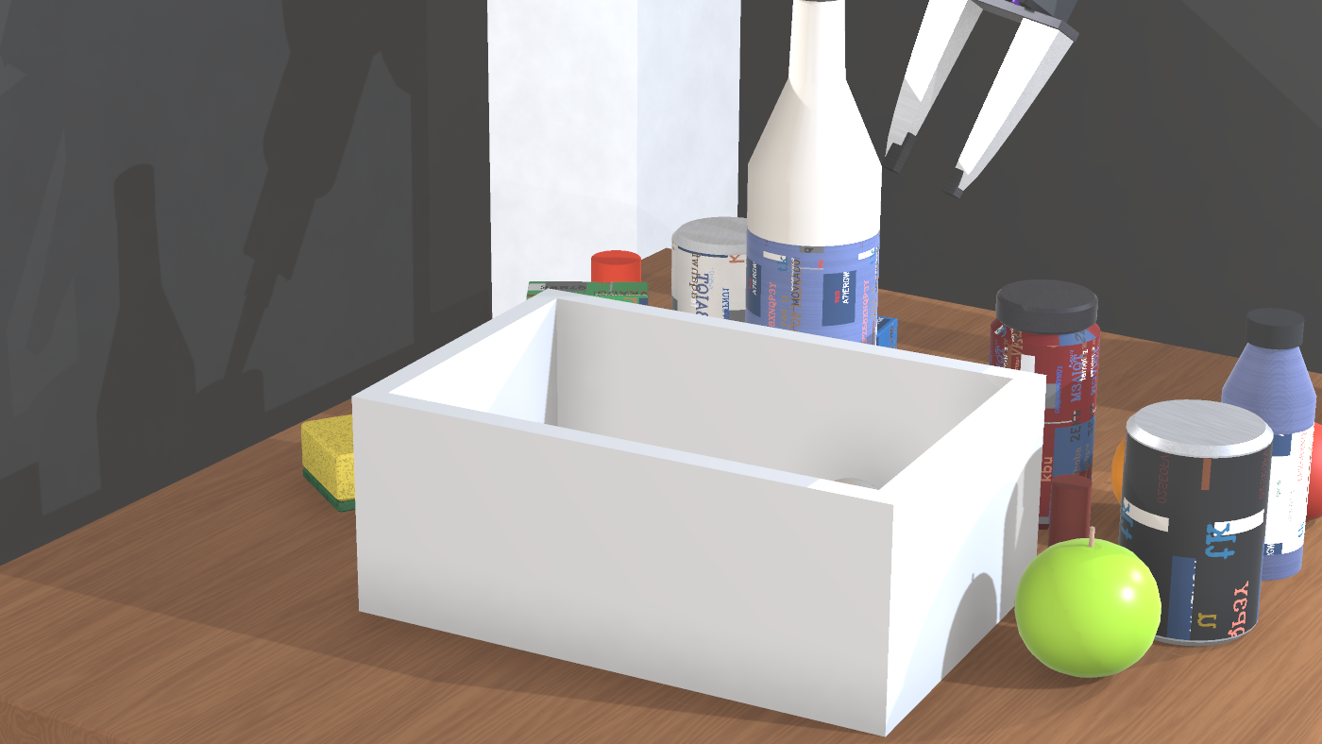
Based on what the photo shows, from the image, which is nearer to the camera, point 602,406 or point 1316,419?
point 602,406

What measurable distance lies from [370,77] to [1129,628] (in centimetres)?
83.6

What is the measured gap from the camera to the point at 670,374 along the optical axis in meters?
1.58

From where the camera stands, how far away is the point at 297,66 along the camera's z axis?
1.95m

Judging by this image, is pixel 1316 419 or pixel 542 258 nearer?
pixel 1316 419

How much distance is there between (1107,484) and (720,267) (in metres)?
0.26

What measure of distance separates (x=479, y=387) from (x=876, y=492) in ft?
0.95

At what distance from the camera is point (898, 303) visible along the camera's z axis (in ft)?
6.47

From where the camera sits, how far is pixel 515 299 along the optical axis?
344.1 cm

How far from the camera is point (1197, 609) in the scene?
1.45 metres

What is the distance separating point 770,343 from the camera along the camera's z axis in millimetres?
1544

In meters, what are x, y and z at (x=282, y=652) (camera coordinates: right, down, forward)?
(-0.192, 0.142, 1.445)

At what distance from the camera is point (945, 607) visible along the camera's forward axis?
1.41 meters

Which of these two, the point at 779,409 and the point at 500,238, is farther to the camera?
the point at 500,238

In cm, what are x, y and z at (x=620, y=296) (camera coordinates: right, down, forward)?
(-2.4, -4.5, 170.4)

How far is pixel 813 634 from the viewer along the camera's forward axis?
136.3cm

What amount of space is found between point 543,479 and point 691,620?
10.2 cm

